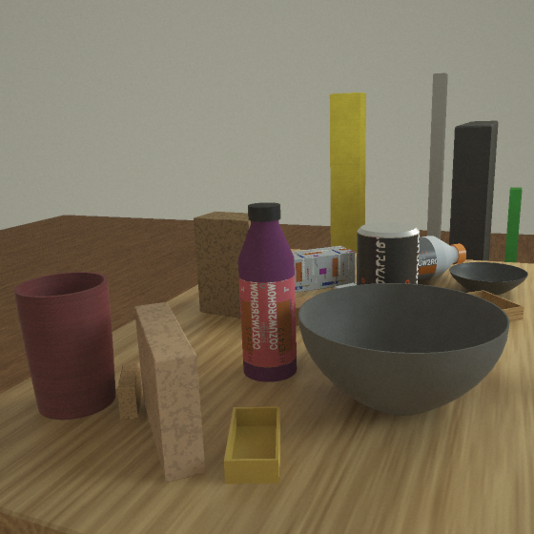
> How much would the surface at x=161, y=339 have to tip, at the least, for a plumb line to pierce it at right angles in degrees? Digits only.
0
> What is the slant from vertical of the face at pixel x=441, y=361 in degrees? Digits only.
4
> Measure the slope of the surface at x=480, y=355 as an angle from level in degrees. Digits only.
85
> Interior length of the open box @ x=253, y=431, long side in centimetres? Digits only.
7
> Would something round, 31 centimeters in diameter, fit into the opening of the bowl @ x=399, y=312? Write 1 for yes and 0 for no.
0
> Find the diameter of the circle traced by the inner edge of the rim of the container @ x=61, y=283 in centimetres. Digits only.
7
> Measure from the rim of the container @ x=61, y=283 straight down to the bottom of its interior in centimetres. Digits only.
11
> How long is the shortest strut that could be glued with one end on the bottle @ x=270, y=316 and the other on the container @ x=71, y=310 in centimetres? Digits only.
12
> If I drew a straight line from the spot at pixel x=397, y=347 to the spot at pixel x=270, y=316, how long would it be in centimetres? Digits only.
13
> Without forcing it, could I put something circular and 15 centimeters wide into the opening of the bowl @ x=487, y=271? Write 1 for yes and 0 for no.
0
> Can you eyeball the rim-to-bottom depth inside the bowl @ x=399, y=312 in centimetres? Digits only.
7
